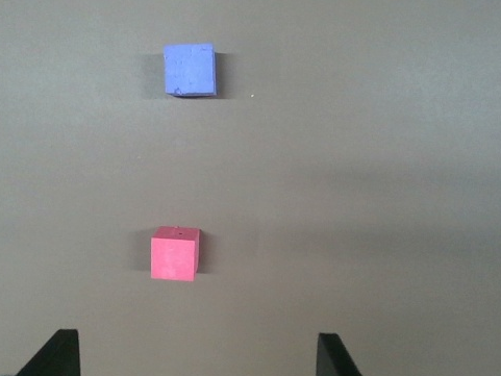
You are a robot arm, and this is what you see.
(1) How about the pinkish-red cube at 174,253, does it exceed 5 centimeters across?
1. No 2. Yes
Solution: 2
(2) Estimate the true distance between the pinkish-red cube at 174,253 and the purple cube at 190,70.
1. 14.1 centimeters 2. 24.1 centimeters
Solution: 2
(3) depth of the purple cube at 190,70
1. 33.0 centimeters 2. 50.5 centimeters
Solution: 2
